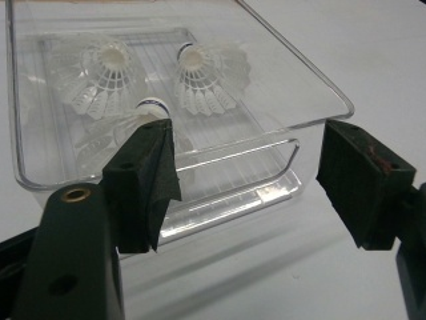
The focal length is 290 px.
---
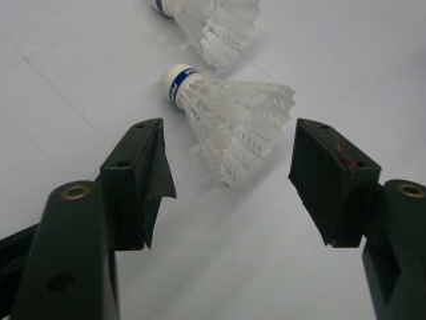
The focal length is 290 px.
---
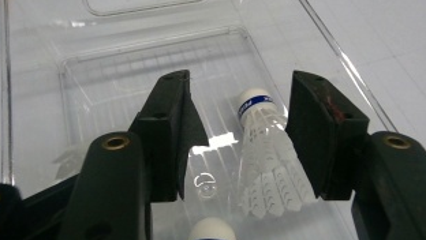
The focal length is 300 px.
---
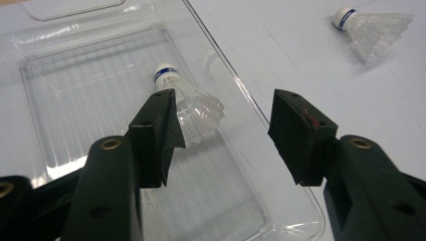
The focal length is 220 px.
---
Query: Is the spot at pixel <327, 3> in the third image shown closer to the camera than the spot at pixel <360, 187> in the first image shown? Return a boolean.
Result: false
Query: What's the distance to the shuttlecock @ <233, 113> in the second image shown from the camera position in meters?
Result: 0.140 metres
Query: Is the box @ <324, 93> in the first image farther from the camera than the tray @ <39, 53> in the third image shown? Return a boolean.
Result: true
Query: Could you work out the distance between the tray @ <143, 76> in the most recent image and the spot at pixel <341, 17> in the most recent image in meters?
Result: 0.264 metres
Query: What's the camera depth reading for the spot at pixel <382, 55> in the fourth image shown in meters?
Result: 0.290 metres
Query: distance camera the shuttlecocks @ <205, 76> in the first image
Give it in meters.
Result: 0.254 metres
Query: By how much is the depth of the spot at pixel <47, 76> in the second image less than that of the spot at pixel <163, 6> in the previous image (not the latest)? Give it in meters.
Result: 0.073 metres
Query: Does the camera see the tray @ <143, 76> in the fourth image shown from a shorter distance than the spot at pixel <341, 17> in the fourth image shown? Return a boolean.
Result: true
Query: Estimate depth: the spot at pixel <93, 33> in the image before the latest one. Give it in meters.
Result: 0.243 metres
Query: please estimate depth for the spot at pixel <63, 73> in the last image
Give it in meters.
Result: 0.220 metres
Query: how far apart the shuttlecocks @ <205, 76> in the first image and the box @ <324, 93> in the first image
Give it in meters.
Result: 0.132 metres
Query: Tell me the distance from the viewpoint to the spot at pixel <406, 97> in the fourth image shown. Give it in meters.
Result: 0.267 metres
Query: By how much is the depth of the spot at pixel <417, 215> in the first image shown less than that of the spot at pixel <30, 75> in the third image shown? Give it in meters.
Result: 0.151 metres
